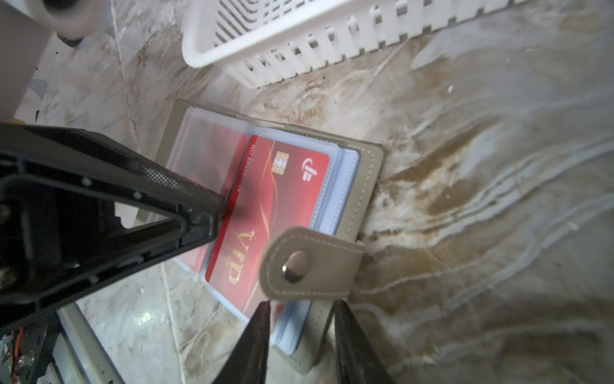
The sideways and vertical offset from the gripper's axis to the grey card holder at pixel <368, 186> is thirty millimetres to the right and forty-four millimetres up.
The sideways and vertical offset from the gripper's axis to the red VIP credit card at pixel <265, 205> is twenty-one millimetres to the left and thirty millimetres up.
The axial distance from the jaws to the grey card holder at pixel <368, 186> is twenty-nine millimetres.
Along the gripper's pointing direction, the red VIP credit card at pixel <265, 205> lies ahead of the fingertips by thirty-seven millimetres.
